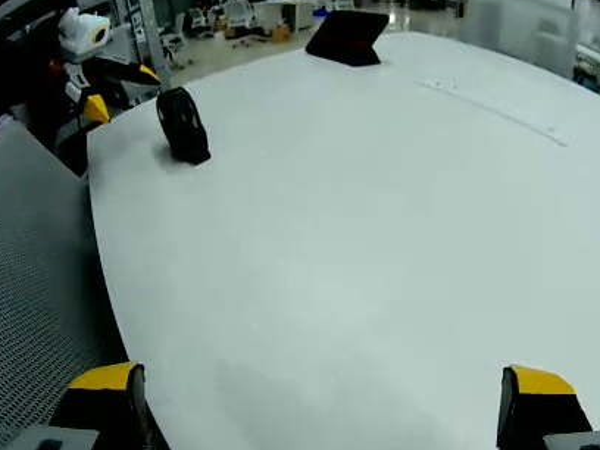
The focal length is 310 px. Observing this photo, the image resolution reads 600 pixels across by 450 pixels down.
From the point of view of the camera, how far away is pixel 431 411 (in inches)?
5.87

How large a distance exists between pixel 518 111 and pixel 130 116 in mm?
732

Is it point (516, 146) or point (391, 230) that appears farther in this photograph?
point (516, 146)

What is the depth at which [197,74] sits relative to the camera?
117.02 inches

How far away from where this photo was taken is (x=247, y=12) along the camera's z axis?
146.22 inches

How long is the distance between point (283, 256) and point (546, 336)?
0.215 metres

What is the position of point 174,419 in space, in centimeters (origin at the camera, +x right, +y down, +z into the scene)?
(-8.1, 12.2, 15.6)

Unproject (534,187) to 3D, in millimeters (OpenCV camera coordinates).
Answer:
(258, -40, 272)

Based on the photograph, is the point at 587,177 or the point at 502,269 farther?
the point at 587,177

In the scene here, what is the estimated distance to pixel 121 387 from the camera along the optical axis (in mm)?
79

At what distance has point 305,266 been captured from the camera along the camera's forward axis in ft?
0.777

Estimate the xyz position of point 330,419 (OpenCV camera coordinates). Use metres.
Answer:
(0.015, 0.113, 0.155)

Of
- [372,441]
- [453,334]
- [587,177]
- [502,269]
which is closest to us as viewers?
[372,441]

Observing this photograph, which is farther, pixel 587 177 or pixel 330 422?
pixel 587 177

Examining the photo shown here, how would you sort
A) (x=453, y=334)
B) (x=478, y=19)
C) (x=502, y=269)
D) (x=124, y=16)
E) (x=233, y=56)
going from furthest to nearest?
1. (x=233, y=56)
2. (x=124, y=16)
3. (x=478, y=19)
4. (x=502, y=269)
5. (x=453, y=334)

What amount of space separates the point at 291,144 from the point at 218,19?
193.26 inches

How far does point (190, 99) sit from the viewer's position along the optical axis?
0.368 metres

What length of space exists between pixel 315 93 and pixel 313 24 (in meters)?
4.482

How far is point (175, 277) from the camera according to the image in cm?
24.1

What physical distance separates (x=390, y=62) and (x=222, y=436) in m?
0.695

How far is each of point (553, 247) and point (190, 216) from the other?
34.7cm

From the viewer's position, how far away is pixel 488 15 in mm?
839

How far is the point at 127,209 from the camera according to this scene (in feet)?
1.028
